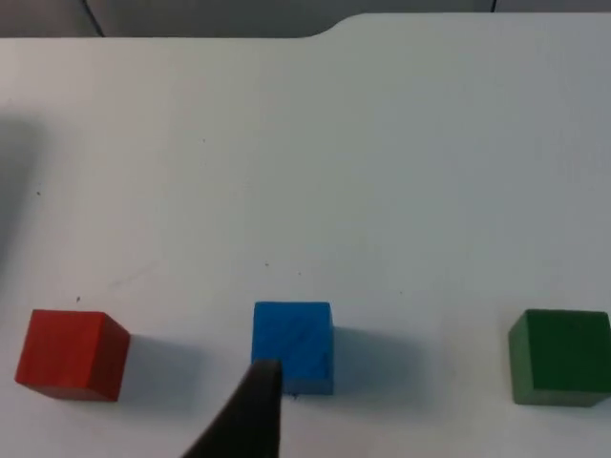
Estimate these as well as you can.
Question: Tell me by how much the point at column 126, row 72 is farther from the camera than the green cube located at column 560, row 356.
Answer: 20.1 cm

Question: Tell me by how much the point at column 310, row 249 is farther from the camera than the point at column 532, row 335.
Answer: 9.5 cm

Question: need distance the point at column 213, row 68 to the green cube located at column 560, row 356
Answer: 38.3 cm

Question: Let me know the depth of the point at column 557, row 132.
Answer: 47.7 cm

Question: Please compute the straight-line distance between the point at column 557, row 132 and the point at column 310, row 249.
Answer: 22.4 cm

